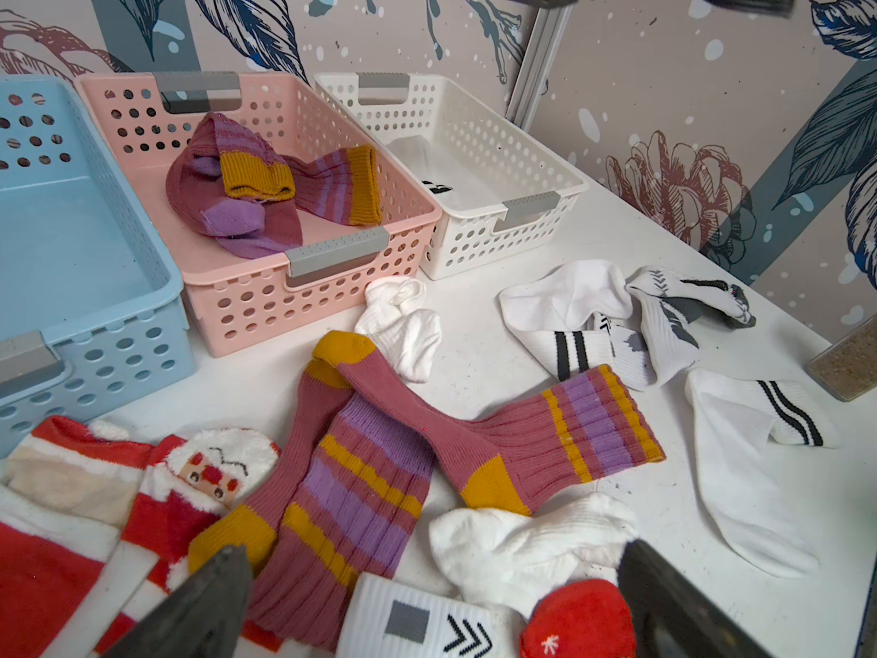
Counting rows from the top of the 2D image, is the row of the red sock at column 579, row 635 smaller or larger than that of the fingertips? The row number is larger for the red sock at column 579, row 635.
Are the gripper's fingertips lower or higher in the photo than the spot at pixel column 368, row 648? In the photo, the gripper's fingertips appear higher than the spot at pixel column 368, row 648.
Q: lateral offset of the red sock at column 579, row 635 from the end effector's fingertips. Roughly 8.5 cm right for the red sock at column 579, row 635.
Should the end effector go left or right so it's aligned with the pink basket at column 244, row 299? Left, I think.
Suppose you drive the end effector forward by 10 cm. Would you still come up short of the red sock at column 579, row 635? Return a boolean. false
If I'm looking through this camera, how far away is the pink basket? 26.9 cm.
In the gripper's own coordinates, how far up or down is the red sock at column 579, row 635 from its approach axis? 15.2 cm down in the tool frame.
